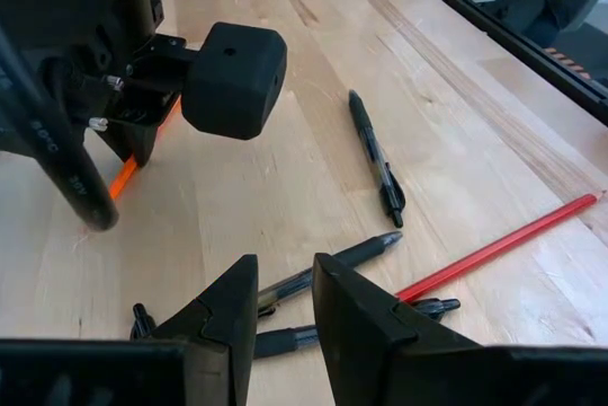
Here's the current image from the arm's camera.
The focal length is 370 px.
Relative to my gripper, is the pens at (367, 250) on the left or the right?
It's right for the pens at (367, 250).
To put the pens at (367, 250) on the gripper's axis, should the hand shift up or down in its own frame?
Move down.
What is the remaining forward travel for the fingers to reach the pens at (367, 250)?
87 millimetres in the pointing direction.
